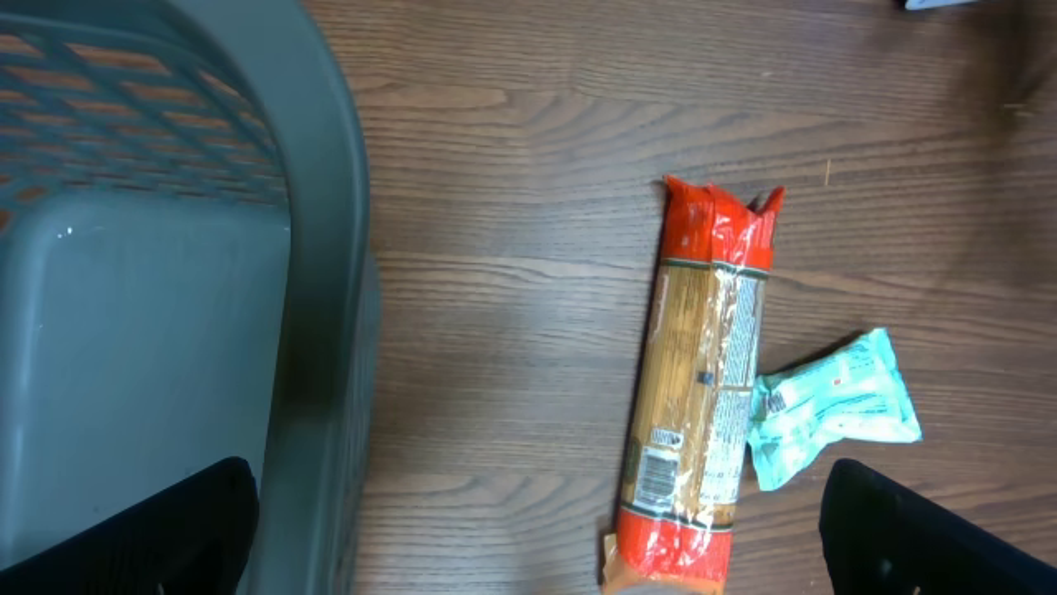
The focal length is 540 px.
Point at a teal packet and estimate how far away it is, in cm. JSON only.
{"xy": [834, 405], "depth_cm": 38.8}
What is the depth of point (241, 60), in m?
0.126
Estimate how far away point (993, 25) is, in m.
0.425
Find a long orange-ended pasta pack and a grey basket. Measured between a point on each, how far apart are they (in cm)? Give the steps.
Long orange-ended pasta pack: at (702, 389), depth ≈ 37.1 cm
Grey basket: at (322, 248), depth ≈ 13.0 cm
Difference across the image ≈ 18.5 cm
Depth difference = 37.1 − 13.0 = 24.1 cm
Distance = √(difference across the image² + depth difference²) = √(18.5² + 24.1²) = 30.4 cm
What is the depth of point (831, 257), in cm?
41.7
